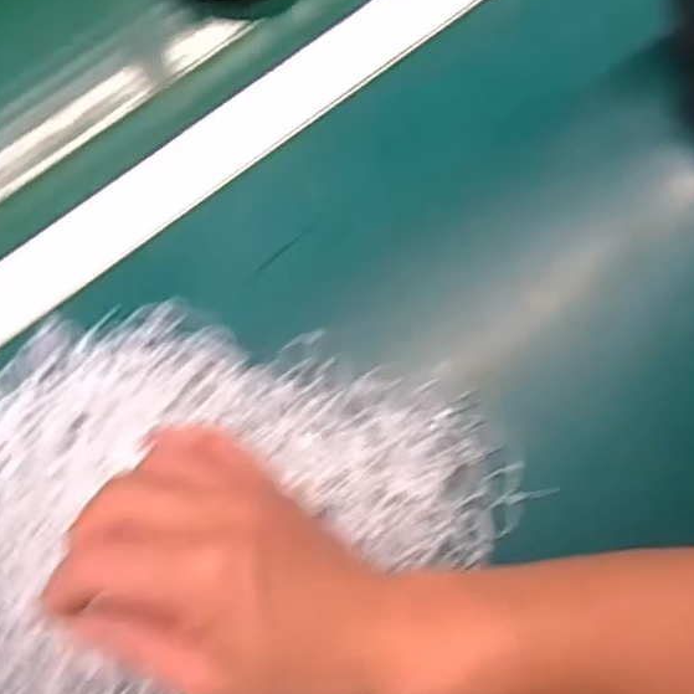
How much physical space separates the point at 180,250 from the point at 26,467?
5.98 inches

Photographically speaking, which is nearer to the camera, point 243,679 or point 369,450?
point 243,679

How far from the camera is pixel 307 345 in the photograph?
379mm

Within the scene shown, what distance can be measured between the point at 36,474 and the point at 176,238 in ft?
0.521

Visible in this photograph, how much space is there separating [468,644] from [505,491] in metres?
0.115

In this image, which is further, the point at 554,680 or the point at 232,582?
the point at 554,680

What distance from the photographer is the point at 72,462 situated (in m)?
0.342

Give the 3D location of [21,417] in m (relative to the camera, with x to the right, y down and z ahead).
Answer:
(-0.165, 0.038, 0.359)

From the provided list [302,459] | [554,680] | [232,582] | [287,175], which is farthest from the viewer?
[287,175]

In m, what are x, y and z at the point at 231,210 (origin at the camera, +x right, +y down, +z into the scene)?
(-0.070, -0.079, 0.438)

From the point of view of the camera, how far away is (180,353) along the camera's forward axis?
372mm

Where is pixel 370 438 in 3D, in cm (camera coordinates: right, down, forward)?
(1.2, 4.9, 35.4)

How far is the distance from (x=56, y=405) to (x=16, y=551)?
0.074m

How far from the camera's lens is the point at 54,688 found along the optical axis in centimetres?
31.7

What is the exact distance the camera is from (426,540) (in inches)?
13.13

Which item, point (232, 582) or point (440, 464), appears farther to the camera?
point (440, 464)

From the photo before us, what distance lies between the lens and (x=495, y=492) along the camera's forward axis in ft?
1.165

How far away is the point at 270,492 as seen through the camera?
0.868ft

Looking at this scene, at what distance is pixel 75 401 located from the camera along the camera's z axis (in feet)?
1.168

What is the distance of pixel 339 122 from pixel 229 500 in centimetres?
27.6

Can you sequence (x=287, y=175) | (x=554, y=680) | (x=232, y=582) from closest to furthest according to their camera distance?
(x=232, y=582)
(x=554, y=680)
(x=287, y=175)

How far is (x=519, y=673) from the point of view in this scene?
0.253 metres

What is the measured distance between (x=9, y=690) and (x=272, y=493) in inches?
7.01
